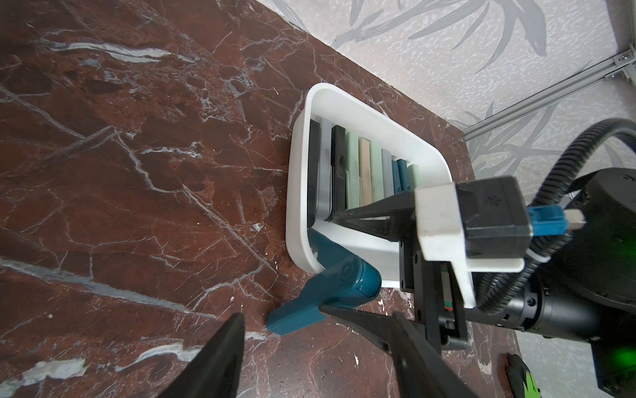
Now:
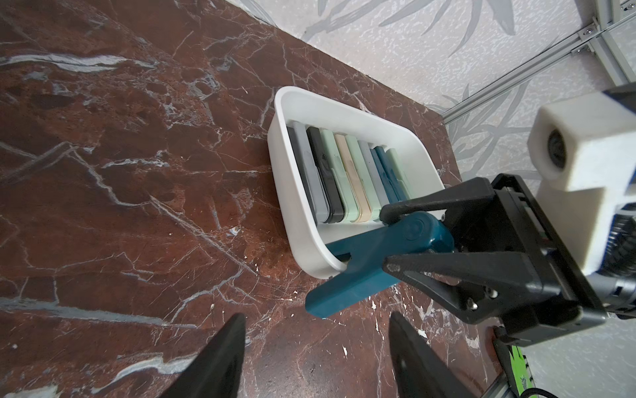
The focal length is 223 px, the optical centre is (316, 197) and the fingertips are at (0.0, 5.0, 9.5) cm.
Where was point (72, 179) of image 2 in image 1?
[114, 161]
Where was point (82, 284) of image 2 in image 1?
[115, 263]
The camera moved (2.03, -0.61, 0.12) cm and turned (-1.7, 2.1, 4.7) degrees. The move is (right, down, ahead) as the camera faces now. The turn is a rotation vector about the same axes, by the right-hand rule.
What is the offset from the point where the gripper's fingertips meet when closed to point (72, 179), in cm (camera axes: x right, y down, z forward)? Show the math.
Same point in image 1: (114, 161)
Lens distortion: small
Corrected for the turn = (114, 161) rotated by (1.7, -2.1, -4.7) degrees = (95, 171)
Disparity in x = 95 − 72 = 23 px
Pixels from centre = 95 − 316 = -221 px
Depth = (focal length × move right − pixels from centre × move ahead) ÷ disparity = (223 × 2.03 − (-221) × 0.12) ÷ 23 = (452.69 − (-26.52)) ÷ 23 = 479.21 ÷ 23 = 20.8 cm
Right of the camera ≈ -22.9 cm
Down from the camera ≈ -1.6 cm
From the fingertips = (right, down, depth) − fingertips = (-22.9, -1.6, 20.8) − (0.0, 5.0, 9.5) = (-22.9, -6.6, 11.3) cm
Between the fingers? no
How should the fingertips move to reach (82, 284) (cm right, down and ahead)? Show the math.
Same point in image 1: (115, 263)
Lens distortion: small
Corrected for the turn = (115, 263) rotated by (1.7, -2.1, -4.7) degrees = (108, 275)
Disparity in x = 108 − 82 = 26 px
Pixels from centre = 108 − 316 = -208 px
Depth = (focal length × move right − pixels from centre × move ahead) ÷ disparity = (223 × 2.03 − (-208) × 0.12) ÷ 26 = (452.69 − (-24.96)) ÷ 26 = 477.65 ÷ 26 = 18.4 cm
Right of the camera ≈ -19.4 cm
Down from the camera ≈ 6.7 cm
From the fingertips = (right, down, depth) − fingertips = (-19.4, 6.7, 18.4) − (0.0, 5.0, 9.5) = (-19.4, 1.7, 8.9) cm
Between the fingers? no
